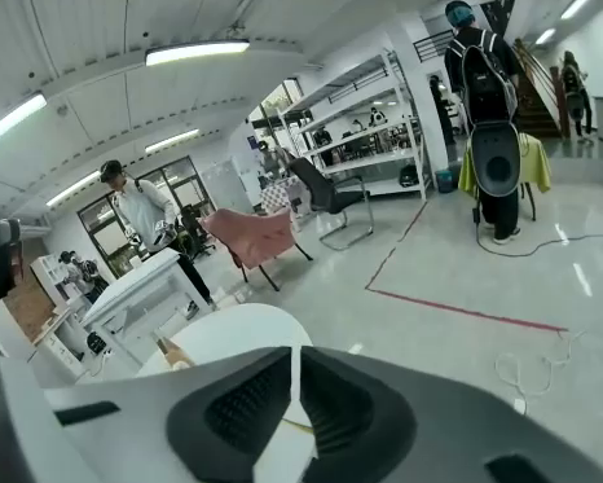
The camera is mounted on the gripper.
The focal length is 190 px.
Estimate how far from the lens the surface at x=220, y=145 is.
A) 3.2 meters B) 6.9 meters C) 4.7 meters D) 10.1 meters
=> C
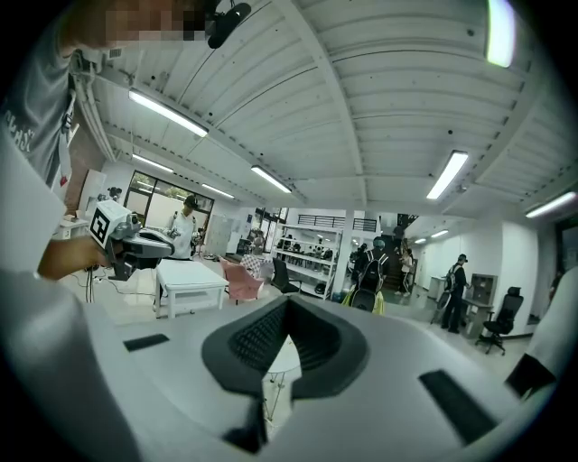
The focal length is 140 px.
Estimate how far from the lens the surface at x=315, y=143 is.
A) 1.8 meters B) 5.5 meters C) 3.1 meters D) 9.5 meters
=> A
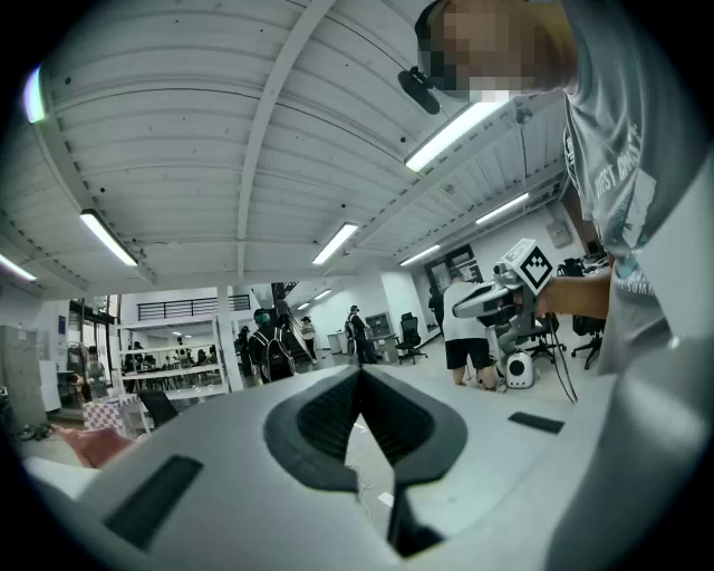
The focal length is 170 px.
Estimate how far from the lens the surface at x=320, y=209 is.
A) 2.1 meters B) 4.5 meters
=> A
